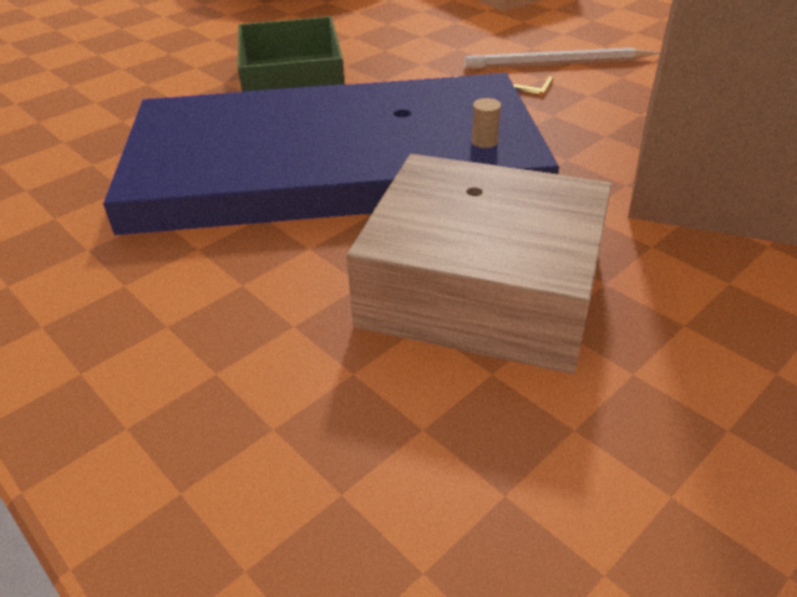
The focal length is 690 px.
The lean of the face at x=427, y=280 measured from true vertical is 0 deg.
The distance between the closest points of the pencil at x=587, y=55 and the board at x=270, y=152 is 4 centimetres.
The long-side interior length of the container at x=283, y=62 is 6 centimetres.
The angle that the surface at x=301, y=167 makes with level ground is 0 deg.
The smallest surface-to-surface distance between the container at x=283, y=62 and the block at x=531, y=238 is 12 centimetres.
